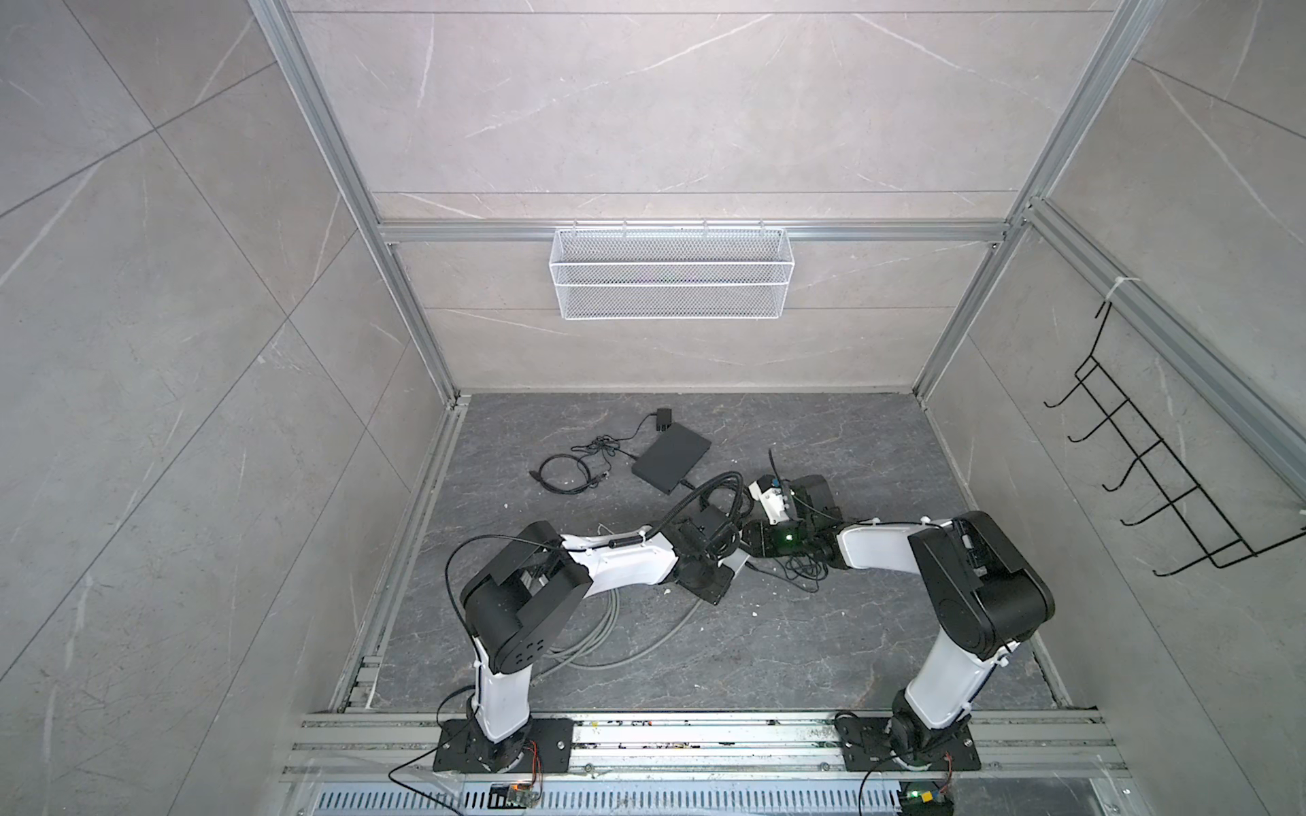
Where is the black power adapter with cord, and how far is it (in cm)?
(664, 417), 117.2 cm
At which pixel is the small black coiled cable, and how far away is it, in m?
(537, 473), 1.066 m
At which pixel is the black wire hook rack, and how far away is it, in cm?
(1092, 375), 77.6 cm
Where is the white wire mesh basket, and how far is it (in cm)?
(715, 277), 90.9 cm
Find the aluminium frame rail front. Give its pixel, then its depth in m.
(1047, 740), 0.765 m
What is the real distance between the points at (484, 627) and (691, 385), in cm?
87.8
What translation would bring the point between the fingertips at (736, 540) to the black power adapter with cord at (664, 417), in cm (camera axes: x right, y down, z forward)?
-13.9, -24.5, 21.4
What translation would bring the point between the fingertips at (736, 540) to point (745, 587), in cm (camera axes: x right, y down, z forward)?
1.2, 7.9, -3.8
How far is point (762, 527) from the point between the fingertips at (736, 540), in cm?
11.3
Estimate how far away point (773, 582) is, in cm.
91.9
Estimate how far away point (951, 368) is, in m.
1.19
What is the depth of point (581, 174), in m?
0.87
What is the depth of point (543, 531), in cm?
52.5
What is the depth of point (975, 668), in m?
0.53
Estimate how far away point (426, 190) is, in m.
0.90
